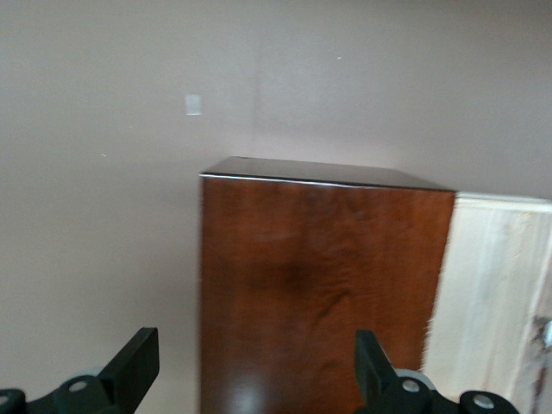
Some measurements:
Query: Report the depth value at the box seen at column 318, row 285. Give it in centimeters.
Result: around 35.2 cm
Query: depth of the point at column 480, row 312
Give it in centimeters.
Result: around 47.5 cm
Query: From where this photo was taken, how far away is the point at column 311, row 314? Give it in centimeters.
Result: around 36.0 cm
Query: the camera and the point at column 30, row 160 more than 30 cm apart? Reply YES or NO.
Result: YES
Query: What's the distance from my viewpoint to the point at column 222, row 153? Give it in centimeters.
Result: around 52.6 cm
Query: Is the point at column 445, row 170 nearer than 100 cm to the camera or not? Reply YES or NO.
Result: YES
